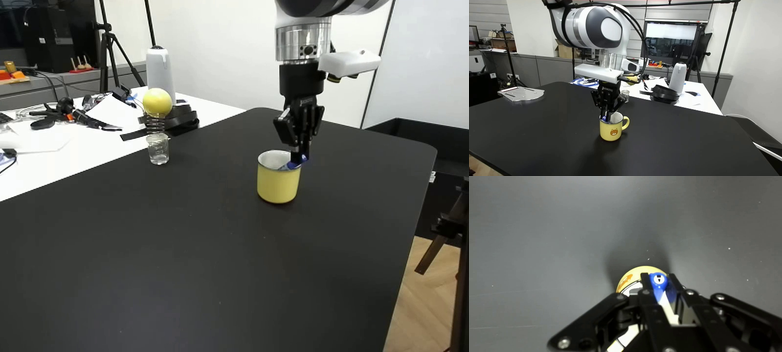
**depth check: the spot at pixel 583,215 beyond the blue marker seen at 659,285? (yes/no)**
Yes.

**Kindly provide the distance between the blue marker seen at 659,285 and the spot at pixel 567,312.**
Approx. 7.3 in.

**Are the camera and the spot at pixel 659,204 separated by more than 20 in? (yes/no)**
No.

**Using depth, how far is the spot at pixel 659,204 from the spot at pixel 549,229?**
Approx. 6.4 in.

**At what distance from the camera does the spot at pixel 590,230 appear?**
Approx. 10.2 in.

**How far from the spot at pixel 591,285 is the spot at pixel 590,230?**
Approx. 3.3 in.

